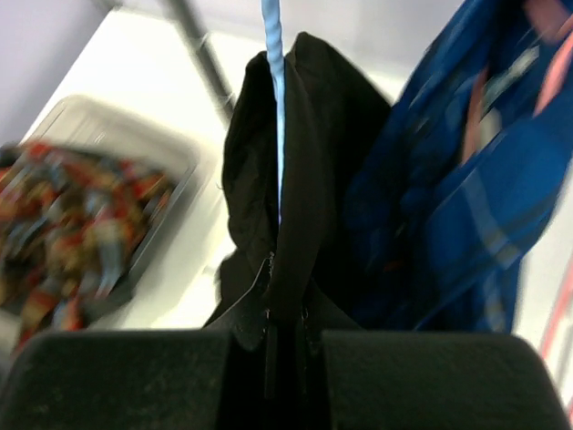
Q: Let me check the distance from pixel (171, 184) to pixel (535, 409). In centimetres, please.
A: I get 58.7 centimetres.
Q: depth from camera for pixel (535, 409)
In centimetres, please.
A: Close to 2.9 centimetres.
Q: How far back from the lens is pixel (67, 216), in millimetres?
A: 464 millimetres or so.
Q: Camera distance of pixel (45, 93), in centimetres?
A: Somewhere near 78.4 centimetres.
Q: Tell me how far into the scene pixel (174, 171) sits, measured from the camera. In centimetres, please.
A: Around 60.3 centimetres.
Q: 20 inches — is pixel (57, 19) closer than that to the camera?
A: No
